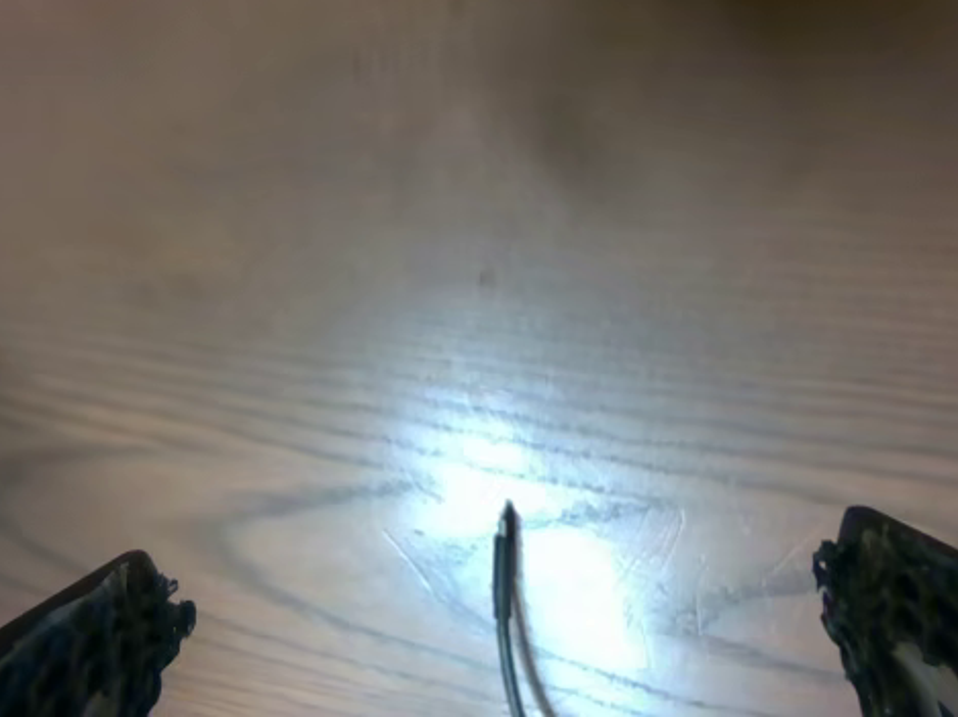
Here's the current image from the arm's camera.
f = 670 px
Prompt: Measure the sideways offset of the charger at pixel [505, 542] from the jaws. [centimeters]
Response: 1.1 right

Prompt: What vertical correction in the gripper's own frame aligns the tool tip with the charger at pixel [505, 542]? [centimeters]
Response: 9.5 down

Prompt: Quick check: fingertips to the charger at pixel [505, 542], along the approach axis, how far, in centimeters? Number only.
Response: 12.0

